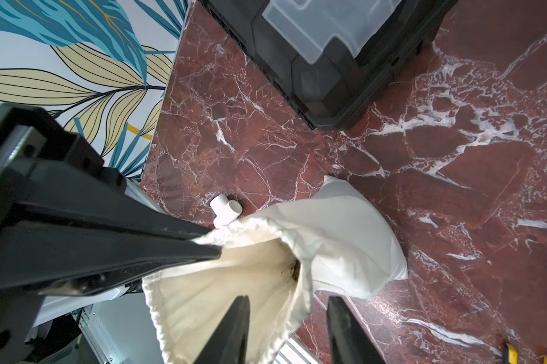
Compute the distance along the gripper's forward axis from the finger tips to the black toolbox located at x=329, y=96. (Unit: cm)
17.4 centimeters
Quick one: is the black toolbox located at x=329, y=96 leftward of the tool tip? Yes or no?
No
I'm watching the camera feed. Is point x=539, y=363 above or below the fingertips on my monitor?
Below
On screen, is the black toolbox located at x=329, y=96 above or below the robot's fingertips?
Above
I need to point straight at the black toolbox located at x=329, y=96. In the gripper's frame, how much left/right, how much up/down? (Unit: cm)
4.2 centimeters to the right, 6.4 centimeters up
